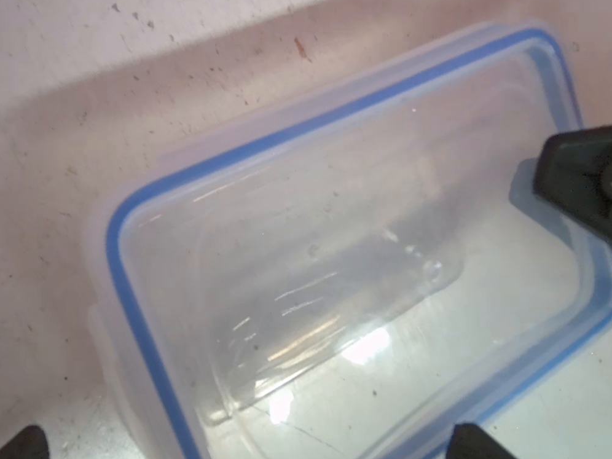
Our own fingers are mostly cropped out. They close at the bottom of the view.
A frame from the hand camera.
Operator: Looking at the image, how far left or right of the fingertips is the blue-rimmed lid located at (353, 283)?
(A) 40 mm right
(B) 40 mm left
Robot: (A) 40 mm right
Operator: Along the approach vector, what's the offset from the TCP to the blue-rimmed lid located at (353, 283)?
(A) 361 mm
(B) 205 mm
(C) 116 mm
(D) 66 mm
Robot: (D) 66 mm
